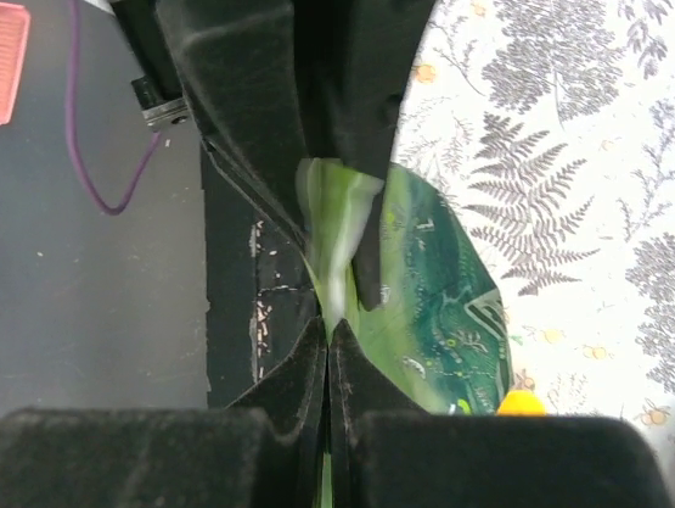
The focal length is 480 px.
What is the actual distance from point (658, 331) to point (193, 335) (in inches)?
16.23

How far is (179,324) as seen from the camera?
0.492 metres

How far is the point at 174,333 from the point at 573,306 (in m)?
0.378

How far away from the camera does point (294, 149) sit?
0.120 m

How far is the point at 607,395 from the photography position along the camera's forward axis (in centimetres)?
36.9

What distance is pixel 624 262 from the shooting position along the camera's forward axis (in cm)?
37.1

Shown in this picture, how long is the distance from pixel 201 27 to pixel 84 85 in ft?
1.837

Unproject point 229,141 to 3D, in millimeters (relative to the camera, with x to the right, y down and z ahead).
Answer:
(-25, -26, 110)

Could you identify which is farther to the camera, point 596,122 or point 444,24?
point 444,24

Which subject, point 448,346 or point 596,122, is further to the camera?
point 596,122

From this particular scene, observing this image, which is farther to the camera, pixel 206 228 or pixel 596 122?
pixel 206 228

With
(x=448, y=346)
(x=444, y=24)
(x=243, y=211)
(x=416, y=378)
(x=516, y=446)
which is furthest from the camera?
(x=243, y=211)

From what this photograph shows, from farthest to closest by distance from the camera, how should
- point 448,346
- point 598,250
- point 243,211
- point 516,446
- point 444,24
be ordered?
point 243,211, point 444,24, point 598,250, point 448,346, point 516,446

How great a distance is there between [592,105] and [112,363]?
52.8cm

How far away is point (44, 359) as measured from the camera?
21.58 inches

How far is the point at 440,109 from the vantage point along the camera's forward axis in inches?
16.54

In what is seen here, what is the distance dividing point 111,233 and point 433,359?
39.8 cm

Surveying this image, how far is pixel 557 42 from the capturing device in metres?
0.394

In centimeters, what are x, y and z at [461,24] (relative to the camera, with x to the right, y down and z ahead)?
(10.8, -19.9, 41.8)

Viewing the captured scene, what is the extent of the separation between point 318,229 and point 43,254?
1.766 ft

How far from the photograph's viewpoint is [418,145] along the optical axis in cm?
42.5

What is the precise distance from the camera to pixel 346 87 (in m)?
0.113

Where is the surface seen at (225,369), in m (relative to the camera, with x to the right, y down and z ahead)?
(-0.112, 0.115, 0.473)
